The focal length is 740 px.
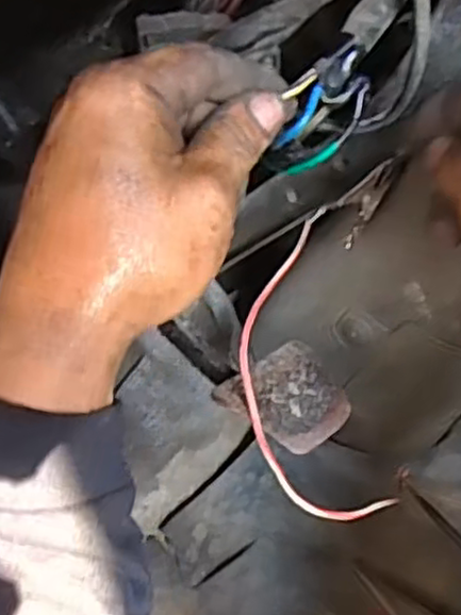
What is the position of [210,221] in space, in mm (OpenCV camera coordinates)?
(-7, -30, 262)

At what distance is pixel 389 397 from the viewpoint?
1.417ft

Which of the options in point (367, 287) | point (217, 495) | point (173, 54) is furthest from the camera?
point (217, 495)

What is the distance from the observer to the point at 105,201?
252 mm

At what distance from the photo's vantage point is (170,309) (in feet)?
0.86

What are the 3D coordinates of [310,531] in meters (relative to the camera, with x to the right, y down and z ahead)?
(0.047, 0.131, 0.433)

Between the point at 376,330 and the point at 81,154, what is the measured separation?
0.698 feet

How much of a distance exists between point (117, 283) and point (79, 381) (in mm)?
34

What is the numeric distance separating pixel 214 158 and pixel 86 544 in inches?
5.50

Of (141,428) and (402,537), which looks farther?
(141,428)

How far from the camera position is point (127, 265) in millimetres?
250

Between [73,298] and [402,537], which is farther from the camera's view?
[402,537]

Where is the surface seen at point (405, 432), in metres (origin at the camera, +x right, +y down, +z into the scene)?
(0.106, 0.076, 0.443)

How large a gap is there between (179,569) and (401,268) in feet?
0.69

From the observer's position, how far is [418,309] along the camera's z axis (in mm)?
380

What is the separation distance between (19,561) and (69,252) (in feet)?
0.33

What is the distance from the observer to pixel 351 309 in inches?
16.42

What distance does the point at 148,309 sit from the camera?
0.843ft

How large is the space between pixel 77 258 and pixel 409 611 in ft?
0.90

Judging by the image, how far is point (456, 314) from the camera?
0.37m

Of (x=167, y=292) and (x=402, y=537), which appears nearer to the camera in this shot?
(x=167, y=292)

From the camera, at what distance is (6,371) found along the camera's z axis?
24.9 cm

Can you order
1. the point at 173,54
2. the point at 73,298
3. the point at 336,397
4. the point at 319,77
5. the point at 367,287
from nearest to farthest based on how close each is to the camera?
1. the point at 73,298
2. the point at 173,54
3. the point at 319,77
4. the point at 336,397
5. the point at 367,287
